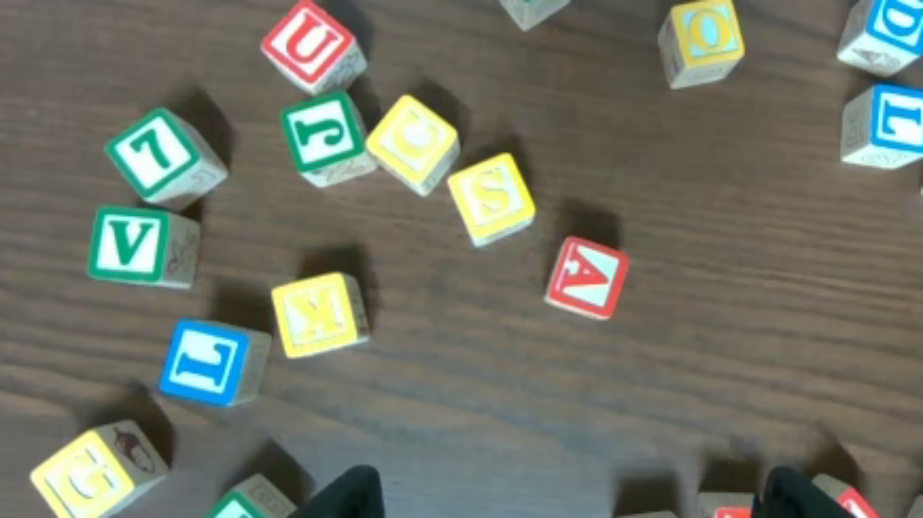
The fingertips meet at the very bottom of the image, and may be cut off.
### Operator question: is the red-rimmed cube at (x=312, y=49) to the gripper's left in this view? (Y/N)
Y

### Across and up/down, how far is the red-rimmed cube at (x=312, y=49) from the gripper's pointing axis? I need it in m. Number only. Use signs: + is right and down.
[-0.109, -0.024]

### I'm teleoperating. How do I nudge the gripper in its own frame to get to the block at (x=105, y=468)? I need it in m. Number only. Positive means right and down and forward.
[-0.184, 0.122, 0.139]

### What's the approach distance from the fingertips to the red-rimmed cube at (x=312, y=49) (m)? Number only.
0.237

